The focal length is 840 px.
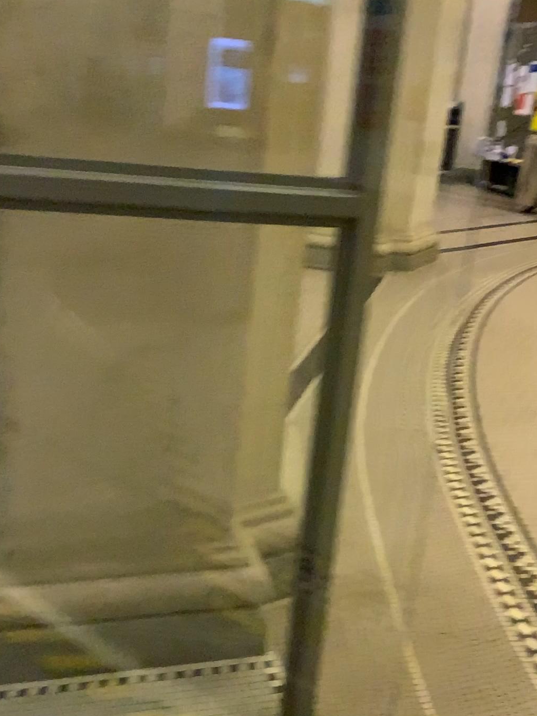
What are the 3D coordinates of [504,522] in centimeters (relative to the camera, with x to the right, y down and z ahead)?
(78, 55, 275)

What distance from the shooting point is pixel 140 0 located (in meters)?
1.59

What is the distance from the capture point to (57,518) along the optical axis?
1.91m

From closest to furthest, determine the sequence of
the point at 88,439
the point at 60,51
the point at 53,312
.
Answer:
the point at 60,51 → the point at 53,312 → the point at 88,439

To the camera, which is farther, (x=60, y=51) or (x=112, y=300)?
(x=112, y=300)

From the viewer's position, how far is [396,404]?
3.67 meters

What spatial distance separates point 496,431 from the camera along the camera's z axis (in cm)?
347

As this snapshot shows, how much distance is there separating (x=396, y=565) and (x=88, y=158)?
148cm

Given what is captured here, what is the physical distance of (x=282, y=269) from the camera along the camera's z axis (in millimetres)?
2066

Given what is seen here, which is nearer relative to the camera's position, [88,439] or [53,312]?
[53,312]

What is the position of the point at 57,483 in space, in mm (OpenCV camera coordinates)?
(-469, 278, 1886)

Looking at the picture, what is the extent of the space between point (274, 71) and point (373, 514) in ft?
5.04

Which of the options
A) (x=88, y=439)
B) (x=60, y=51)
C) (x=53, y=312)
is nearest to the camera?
(x=60, y=51)

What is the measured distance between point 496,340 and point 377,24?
3544 millimetres

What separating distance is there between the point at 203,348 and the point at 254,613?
2.23 feet

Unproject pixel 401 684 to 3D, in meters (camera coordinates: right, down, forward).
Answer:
(0.31, 0.77, 1.95)

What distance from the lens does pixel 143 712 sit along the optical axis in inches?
73.2

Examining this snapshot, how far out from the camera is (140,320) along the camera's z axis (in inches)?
71.2

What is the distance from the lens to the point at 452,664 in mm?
2044

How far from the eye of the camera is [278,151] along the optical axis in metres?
1.83

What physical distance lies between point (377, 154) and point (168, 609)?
1.18m

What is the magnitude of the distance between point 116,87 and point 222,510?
38.5 inches
